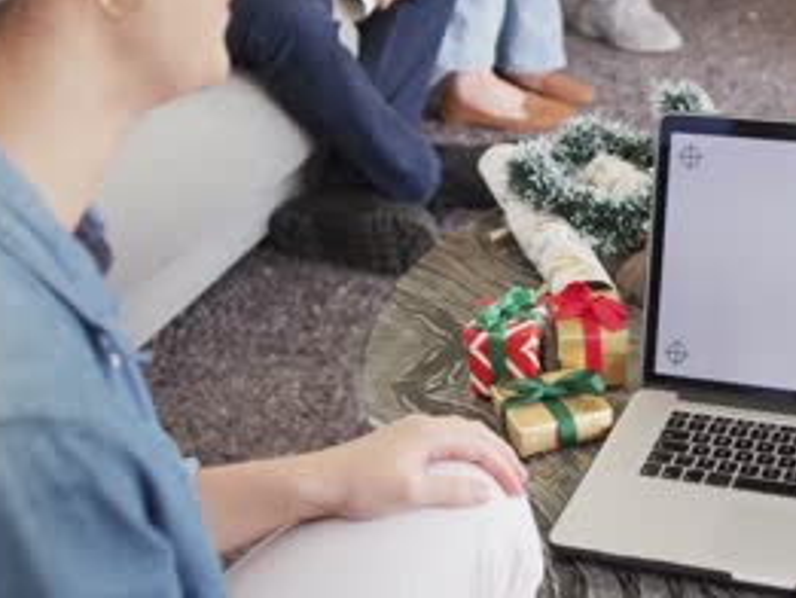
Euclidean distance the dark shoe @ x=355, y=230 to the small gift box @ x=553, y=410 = 115 centimetres.
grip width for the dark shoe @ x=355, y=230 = 10 centimetres.
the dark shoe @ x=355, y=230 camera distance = 367 centimetres.
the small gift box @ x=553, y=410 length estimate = 10 centimetres.
